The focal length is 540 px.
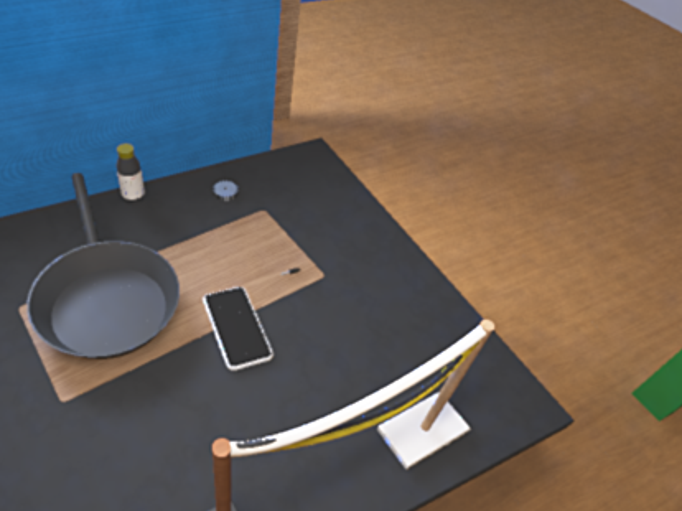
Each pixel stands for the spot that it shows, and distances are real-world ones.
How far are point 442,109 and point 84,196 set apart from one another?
205.8 cm

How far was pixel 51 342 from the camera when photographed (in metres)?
0.779

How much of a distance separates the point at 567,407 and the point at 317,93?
175.9 centimetres

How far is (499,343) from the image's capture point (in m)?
0.960

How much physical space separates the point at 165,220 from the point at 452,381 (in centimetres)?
63.3

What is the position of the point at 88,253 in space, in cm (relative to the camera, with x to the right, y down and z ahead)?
(-44.2, -0.5, 90.7)

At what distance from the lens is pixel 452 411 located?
836 mm

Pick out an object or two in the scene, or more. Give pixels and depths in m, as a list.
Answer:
- bottle (129, 175): 1.004 m
- pan (102, 294): 0.890 m
- phone (238, 328): 0.882 m

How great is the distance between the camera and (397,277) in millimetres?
1030

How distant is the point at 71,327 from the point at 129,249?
0.552 ft

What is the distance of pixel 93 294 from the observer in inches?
34.90

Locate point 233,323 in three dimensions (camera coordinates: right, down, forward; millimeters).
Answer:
(-181, 114, 887)

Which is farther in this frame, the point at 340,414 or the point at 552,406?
the point at 552,406

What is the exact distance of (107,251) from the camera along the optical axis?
92.1cm

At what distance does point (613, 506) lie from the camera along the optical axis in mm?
1464

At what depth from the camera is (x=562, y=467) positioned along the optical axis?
1516 mm
